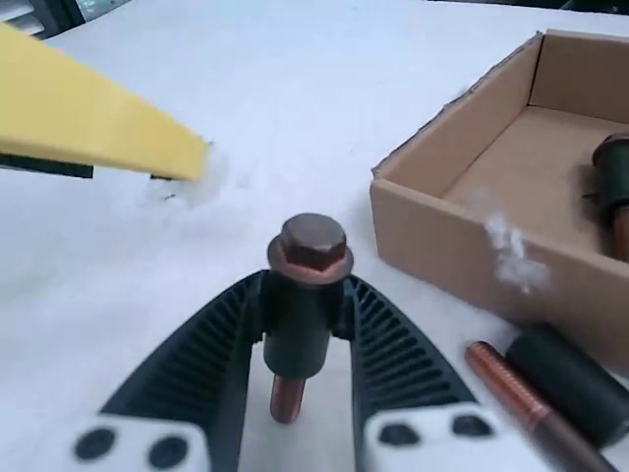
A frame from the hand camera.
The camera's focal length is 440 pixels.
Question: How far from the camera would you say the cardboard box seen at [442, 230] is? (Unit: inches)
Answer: 5.9

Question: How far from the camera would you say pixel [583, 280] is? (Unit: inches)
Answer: 4.9

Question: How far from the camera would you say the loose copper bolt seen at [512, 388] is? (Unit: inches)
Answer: 5.2

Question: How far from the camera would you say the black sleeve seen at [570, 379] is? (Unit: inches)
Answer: 5.0

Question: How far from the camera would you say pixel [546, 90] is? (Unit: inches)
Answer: 9.8

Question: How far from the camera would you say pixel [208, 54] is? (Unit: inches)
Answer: 18.2

